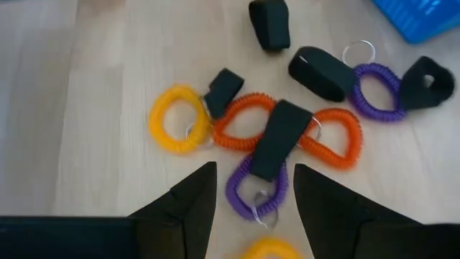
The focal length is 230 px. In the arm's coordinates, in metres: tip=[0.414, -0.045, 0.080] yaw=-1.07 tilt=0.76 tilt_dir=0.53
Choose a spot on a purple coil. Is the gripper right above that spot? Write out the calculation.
Purple coil: pixel (256, 188)
Spot straight below the gripper: (247, 200)
Error right in the image: about 0.008 m
Error up in the image: about 0.010 m
Image right, in the arm's axes = (cos(yaw), sin(yaw)) = (cos(-1.07), sin(-1.07)) = (0.480, -0.877)
Image up, in the arm's axes = (-sin(yaw), cos(yaw)) = (0.877, 0.480)
Move = error right * image right + error up * image up = 0.008 * (0.480, -0.877) + 0.010 * (0.877, 0.480) = (0.013, -0.002) m
New position = tip + move = (0.414, -0.045) + (0.013, -0.002) = (0.427, -0.047) m
Distance to move = sqrt(0.013^2 + (-0.002)^2) = 0.013 m
Lined up (within 0.02 m)? 0.013 < 0.02, so yes
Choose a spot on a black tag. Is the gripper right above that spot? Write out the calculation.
Black tag: pixel (277, 139)
Spot straight below the gripper: (247, 200)
Error right in the image: about 0.024 m
Error up in the image: about 0.043 m
Image right, in the arm's axes = (cos(yaw), sin(yaw)) = (cos(-1.07), sin(-1.07)) = (0.480, -0.877)
Image up, in the arm's axes = (-sin(yaw), cos(yaw)) = (0.877, 0.480)
Move = error right * image right + error up * image up = 0.024 * (0.480, -0.877) + 0.043 * (0.877, 0.480) = (0.049, 0.000) m
New position = tip + move = (0.414, -0.045) + (0.049, 0.000) = (0.463, -0.045) m
Distance to move = sqrt(0.049^2 + 0.000^2) = 0.049 m
Lined up (within 0.02 m)? 0.049 >= 0.02, so no
